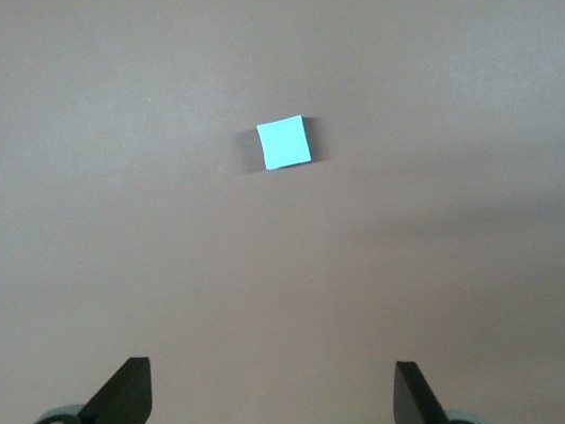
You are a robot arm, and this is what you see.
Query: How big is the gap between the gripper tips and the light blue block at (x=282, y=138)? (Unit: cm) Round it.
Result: 41 centimetres away.
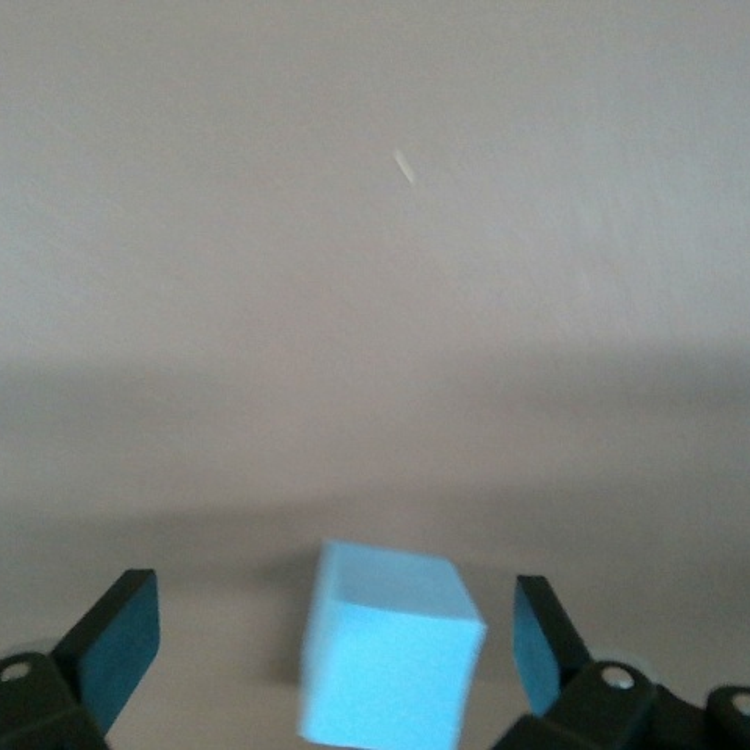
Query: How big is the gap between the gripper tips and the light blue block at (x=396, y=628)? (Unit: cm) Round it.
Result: 5 centimetres away.
